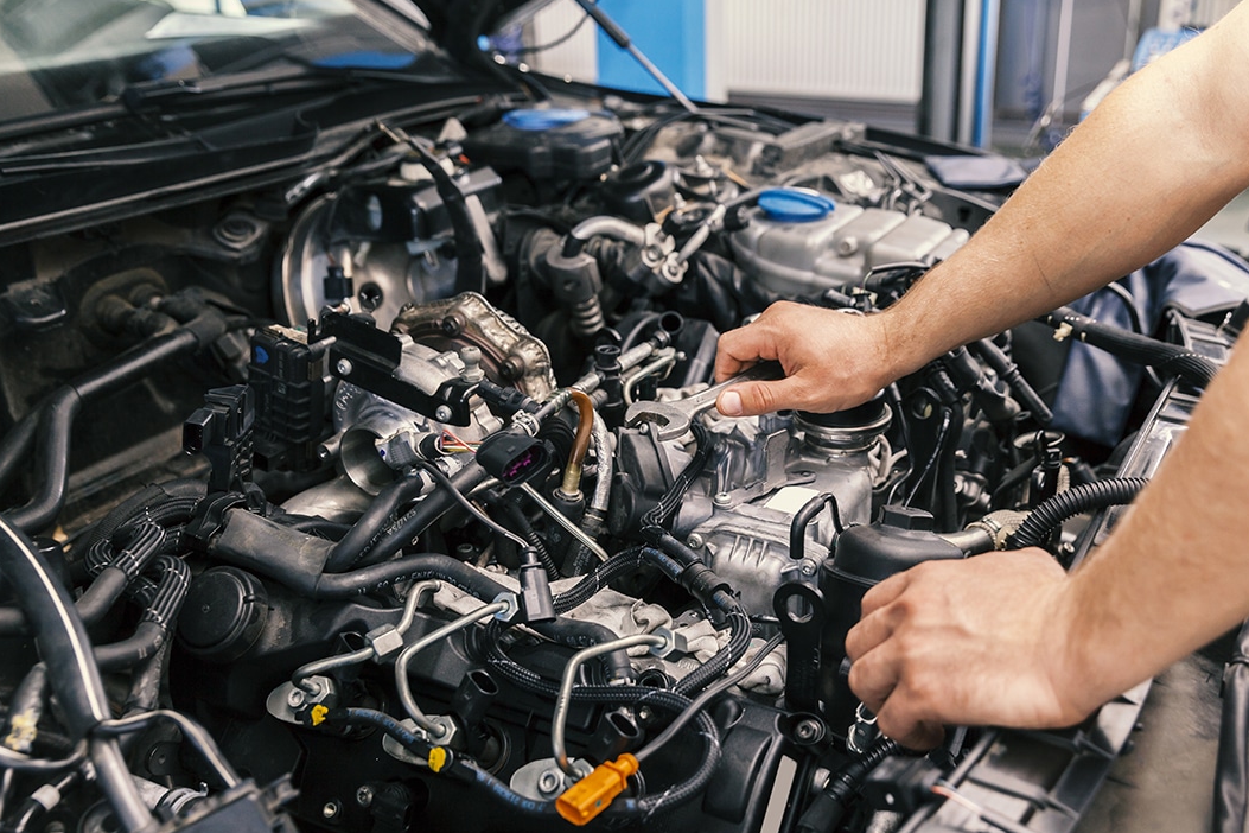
(1) How long does the blue filler cap at (543, 118) measure from end to end? Answer in a sentence.
Solution: The longest measurement of the blue filler cap at (543, 118) is around 7.7 cm.
